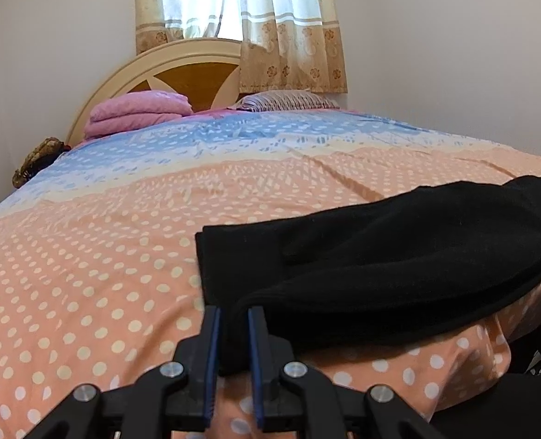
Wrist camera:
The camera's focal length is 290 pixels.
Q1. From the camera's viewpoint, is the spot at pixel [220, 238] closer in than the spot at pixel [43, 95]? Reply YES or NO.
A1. YES.

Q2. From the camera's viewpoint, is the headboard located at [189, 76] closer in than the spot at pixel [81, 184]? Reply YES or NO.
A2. NO.

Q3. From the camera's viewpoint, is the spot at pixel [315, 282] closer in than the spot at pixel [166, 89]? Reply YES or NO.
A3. YES.

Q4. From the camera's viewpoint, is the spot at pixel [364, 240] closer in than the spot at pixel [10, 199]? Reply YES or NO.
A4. YES.

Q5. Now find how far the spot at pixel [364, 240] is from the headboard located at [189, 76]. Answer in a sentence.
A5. The headboard located at [189, 76] and the spot at pixel [364, 240] sit about 1840 millimetres from each other.

